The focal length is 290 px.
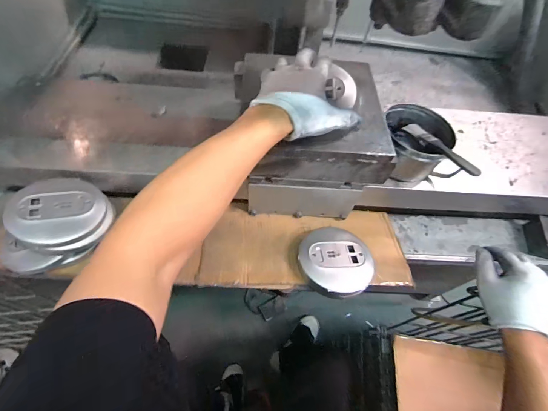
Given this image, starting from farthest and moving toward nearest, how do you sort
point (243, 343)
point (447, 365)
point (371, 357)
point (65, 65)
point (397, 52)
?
point (243, 343) → point (397, 52) → point (65, 65) → point (371, 357) → point (447, 365)

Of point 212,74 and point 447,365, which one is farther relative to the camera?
point 212,74

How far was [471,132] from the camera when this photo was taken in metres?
0.656

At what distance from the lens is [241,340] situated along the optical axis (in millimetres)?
1140

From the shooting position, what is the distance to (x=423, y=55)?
1003 mm

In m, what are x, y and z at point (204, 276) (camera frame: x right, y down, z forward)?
(-0.119, 0.123, 0.496)

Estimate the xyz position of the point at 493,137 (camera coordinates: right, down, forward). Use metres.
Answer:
(0.492, -0.152, 0.648)

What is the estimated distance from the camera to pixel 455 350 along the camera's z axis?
2.186 feet

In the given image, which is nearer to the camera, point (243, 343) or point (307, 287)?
point (307, 287)

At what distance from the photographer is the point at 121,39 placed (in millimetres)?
920

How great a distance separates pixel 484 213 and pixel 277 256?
1.668 ft

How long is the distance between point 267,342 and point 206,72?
999 mm

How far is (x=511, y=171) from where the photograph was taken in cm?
59.8

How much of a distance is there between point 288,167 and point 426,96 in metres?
0.686

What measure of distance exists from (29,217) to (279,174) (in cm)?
39.3

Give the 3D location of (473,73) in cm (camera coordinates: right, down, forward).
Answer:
(66.2, -43.6, 95.5)

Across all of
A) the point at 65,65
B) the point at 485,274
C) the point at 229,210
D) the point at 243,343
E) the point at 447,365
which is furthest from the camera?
the point at 243,343

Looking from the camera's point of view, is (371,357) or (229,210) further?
(371,357)

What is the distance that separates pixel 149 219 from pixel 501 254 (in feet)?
1.567

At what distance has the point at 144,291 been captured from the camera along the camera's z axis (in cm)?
23.1

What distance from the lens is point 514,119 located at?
67.3 centimetres

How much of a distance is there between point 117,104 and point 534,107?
1.114 m

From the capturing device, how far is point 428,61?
3.249ft
